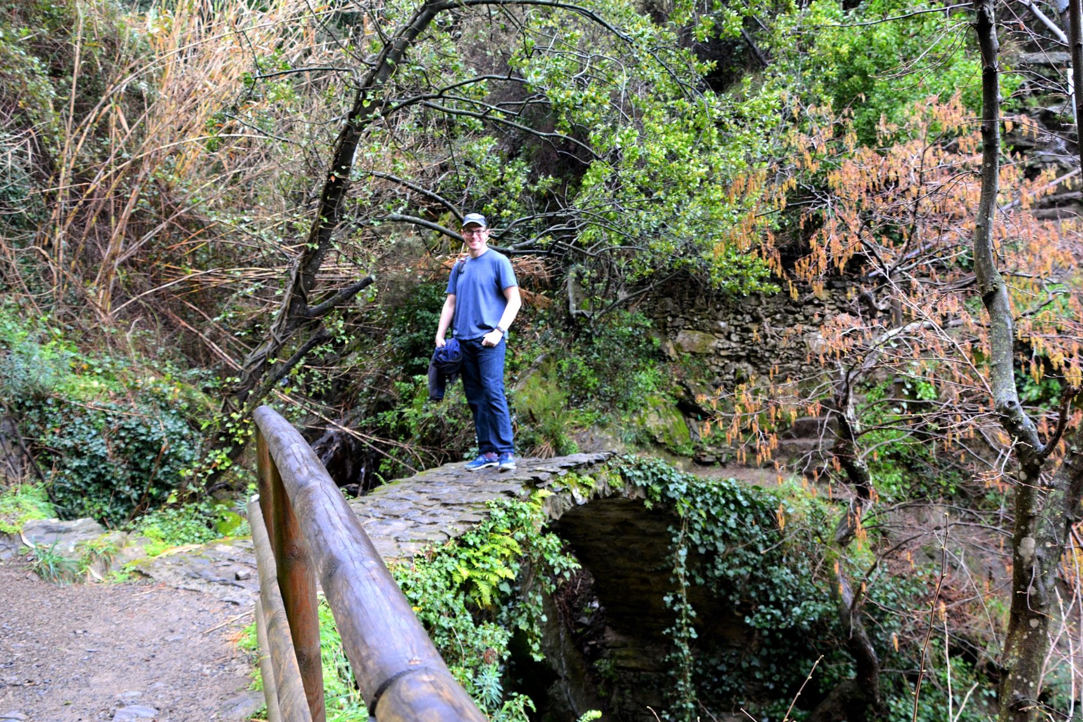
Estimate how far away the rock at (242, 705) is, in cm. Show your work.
Edge pixels: (220, 717), (264, 695)
True size ≈ 18.5 cm
Size in the image = sqrt((264 - 220)^2 + (717 - 695)^2) = 49 px
Focal length ≈ 720 px
Depth = focal length * true size / size in the image = 720 * 18.5 / 49 = 271.8 cm
